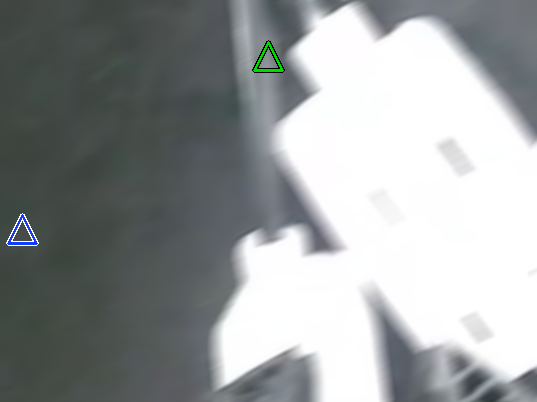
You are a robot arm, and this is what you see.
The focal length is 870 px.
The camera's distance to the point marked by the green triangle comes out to 13.2 cm.
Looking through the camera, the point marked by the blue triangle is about 14.9 cm away.
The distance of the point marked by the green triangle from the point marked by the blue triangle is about 5.1 cm.
